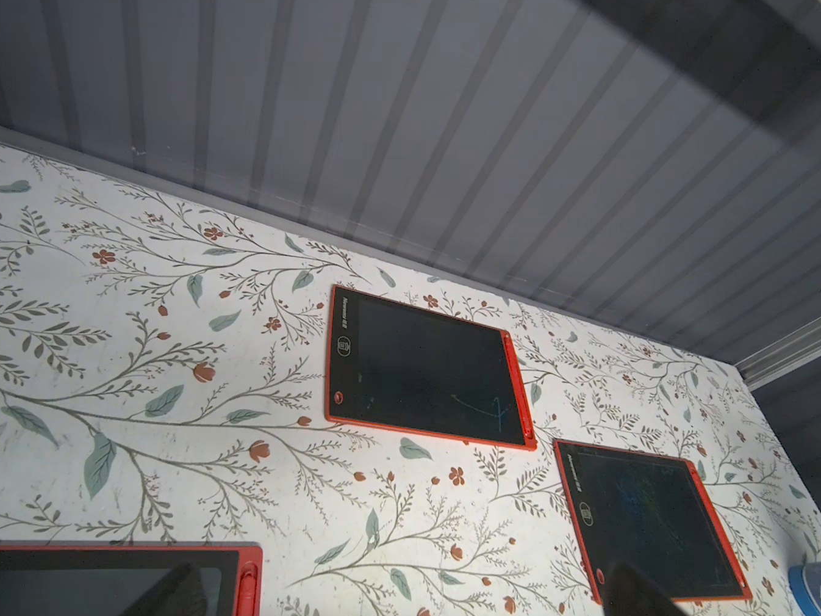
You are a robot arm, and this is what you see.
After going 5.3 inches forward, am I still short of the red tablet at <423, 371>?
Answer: yep
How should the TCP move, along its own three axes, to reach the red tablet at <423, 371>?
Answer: 2.3 centimeters right, 11.9 centimeters down and 29.8 centimeters forward
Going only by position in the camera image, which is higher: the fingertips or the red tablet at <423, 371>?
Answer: the red tablet at <423, 371>
